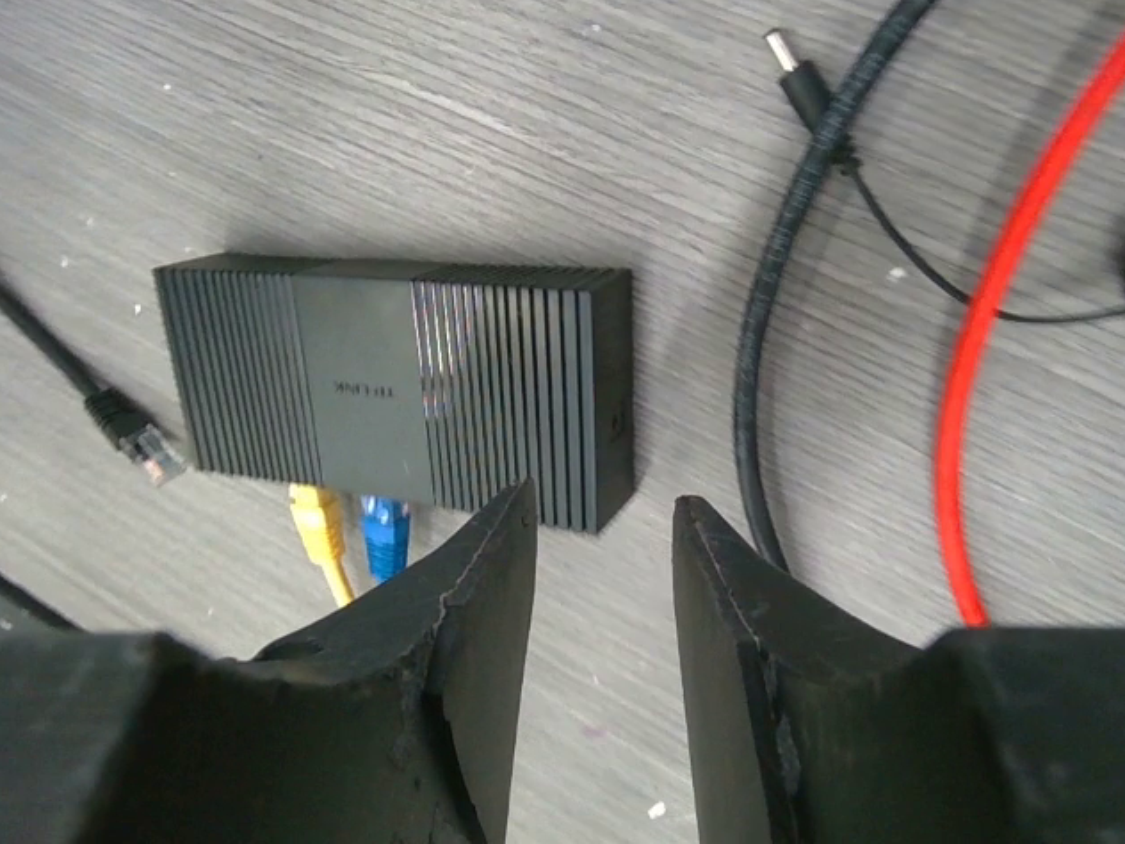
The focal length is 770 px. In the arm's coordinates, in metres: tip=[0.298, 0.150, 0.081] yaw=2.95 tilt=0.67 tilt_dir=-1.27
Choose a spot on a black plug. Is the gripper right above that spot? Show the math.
Black plug: at (803, 82)
Spot straight below the gripper: (687, 410)
Gap right in the image ≈ 0.027 m
Gap up in the image ≈ 0.081 m
Image right, in the arm's axes = (cos(yaw), sin(yaw)) = (cos(2.95), sin(2.95)) = (-0.982, 0.190)
Image up, in the arm's axes = (-sin(yaw), cos(yaw)) = (-0.190, -0.982)
Move = gap right * image right + gap up * image up = 0.027 * (-0.982, 0.190) + 0.081 * (-0.190, -0.982) = (-0.042, -0.074) m
Target = tip + move = (0.298, 0.150) + (-0.042, -0.074) = (0.256, 0.076) m
Distance to move = sqrt((-0.042)^2 + (-0.074)^2) = 0.085 m
Lined up (within 0.02 m)? 0.085 >= 0.02, so no
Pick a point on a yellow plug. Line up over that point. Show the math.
Yellow plug: at (315, 501)
Spot straight below the gripper: (687, 410)
Gap right in the image ≈ -0.117 m
Gap up in the image ≈ -0.039 m
Image right, in the arm's axes = (cos(yaw), sin(yaw)) = (cos(2.95), sin(2.95)) = (-0.982, 0.190)
Image up, in the arm's axes = (-sin(yaw), cos(yaw)) = (-0.190, -0.982)
Move = gap right * image right + gap up * image up = -0.117 * (-0.982, 0.190) + (-0.039) * (-0.190, -0.982) = (0.122, 0.016) m
Target = tip + move = (0.298, 0.150) + (0.122, 0.016) = (0.420, 0.166) m
Distance to move = sqrt(0.122^2 + 0.016^2) = 0.123 m
Lined up already (within 0.02 m)? 0.123 >= 0.02, so no
